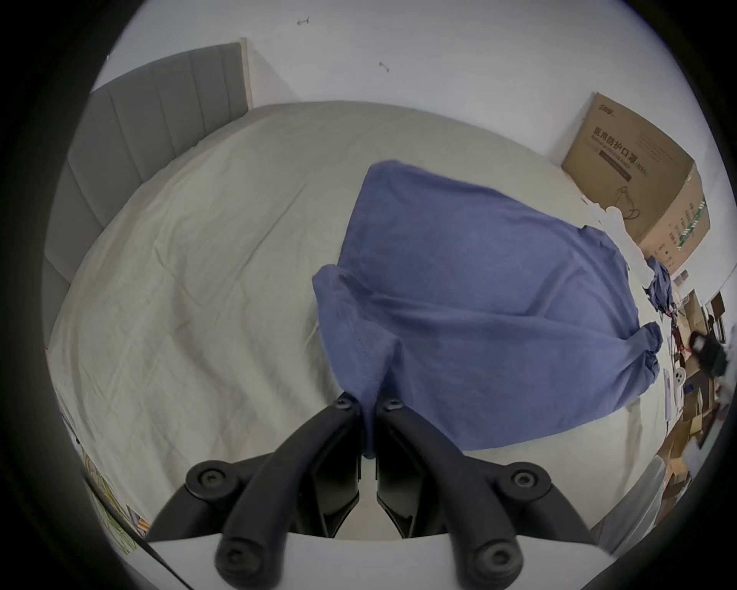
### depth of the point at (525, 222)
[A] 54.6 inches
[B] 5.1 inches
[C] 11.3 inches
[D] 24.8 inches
[C]

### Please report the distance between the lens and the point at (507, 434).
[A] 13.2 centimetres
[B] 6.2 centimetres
[A]

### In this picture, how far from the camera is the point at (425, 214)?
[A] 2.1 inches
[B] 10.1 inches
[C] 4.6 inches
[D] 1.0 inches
[B]

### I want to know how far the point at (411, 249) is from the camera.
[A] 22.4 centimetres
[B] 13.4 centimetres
[A]

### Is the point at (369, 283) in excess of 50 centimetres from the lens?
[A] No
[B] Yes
[A]

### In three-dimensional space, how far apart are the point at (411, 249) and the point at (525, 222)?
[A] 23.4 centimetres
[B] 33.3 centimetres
[A]

